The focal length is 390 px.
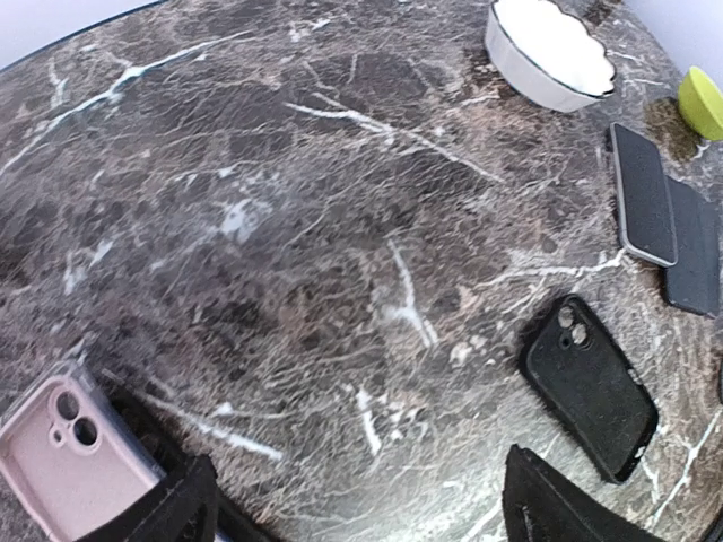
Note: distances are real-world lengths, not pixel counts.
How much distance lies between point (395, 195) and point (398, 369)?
0.111 metres

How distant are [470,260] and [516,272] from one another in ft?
0.122

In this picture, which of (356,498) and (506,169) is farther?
(506,169)

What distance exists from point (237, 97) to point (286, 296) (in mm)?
149

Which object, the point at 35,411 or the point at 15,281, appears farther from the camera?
the point at 15,281

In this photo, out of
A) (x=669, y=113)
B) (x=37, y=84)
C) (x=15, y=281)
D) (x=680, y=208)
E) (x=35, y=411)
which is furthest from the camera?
(x=669, y=113)

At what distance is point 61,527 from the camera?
0.445ft

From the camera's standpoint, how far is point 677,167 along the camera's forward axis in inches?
13.11

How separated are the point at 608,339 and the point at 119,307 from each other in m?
0.342

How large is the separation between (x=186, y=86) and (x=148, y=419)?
0.228 metres

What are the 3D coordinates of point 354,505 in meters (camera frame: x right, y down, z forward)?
(0.001, 0.134, 0.197)

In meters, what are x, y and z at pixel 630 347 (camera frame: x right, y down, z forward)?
(0.227, 0.061, 0.256)

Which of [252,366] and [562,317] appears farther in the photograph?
[562,317]

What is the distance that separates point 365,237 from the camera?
23.9cm

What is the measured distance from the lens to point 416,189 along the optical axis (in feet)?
0.836

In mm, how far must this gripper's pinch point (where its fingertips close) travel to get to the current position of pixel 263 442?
125

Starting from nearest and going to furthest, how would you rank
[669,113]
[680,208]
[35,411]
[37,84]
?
[35,411], [37,84], [680,208], [669,113]

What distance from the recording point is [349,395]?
0.700 feet

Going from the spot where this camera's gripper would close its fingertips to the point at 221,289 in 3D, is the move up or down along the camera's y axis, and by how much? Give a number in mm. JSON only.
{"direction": "up", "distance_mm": 44}

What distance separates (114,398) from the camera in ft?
0.615

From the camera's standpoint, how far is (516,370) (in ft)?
0.771

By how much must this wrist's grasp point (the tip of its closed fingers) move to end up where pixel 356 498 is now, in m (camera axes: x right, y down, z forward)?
(0.000, 0.076, 0.105)

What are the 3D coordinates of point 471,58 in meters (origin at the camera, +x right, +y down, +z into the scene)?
(0.108, -0.194, 0.303)

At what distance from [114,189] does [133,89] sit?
0.087 meters

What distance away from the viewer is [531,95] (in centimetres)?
29.3

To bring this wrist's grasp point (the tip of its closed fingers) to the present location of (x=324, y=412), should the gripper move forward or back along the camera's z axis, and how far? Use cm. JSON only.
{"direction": "forward", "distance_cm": 11.6}

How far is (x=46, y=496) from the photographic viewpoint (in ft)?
0.460
